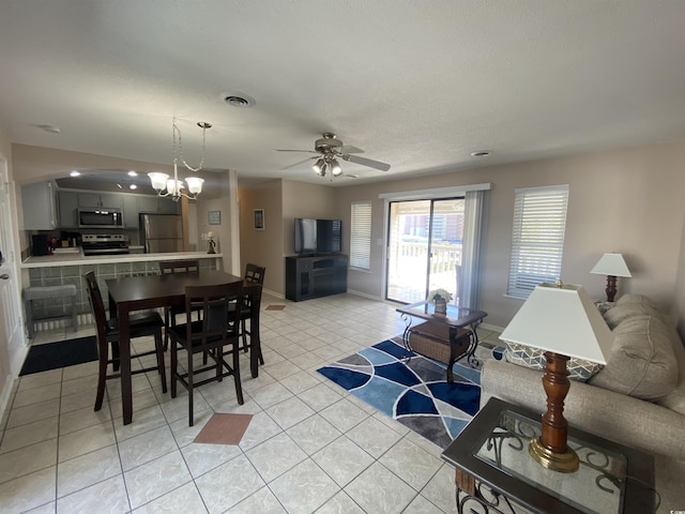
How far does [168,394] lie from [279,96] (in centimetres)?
262

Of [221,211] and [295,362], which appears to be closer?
[295,362]

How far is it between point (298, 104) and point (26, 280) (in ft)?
13.5

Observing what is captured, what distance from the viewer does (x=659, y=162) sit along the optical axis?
2.93 metres

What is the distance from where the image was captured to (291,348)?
3473mm

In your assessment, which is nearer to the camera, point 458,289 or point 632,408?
point 632,408

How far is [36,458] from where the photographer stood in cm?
178

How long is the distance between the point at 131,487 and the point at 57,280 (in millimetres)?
3509

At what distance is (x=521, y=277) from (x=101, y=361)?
186 inches

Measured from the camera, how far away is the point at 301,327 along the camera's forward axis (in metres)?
4.21

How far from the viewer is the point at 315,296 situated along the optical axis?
587 cm

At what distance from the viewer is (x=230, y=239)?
4949mm

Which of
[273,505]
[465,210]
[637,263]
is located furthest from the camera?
[465,210]

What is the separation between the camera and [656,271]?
117 inches

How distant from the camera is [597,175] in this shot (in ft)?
10.8

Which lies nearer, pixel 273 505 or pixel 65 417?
pixel 273 505

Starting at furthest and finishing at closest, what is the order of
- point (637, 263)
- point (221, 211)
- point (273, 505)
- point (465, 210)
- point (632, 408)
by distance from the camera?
point (221, 211) > point (465, 210) > point (637, 263) > point (273, 505) > point (632, 408)

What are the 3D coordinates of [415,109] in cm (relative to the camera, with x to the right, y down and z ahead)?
(57, -114, 220)

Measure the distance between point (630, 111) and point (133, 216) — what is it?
8.53 m

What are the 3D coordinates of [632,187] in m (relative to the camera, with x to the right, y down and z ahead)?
(3.15, -0.75, 3.09)

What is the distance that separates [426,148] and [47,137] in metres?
4.12

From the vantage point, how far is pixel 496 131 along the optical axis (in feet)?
8.64

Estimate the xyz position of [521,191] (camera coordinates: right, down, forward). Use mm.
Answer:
(2430, -892, 3846)
